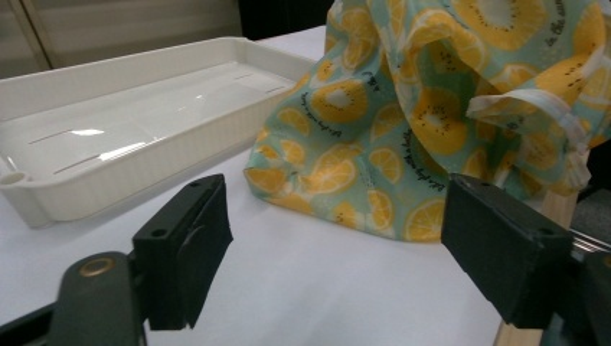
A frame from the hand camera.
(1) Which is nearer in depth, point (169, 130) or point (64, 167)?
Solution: point (64, 167)
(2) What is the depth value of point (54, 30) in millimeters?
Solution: 1217
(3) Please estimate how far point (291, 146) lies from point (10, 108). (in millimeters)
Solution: 293
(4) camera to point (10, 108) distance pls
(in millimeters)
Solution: 313
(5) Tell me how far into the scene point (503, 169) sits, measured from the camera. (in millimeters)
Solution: 211
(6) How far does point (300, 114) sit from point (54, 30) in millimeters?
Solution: 1457
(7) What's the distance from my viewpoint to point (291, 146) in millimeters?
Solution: 266
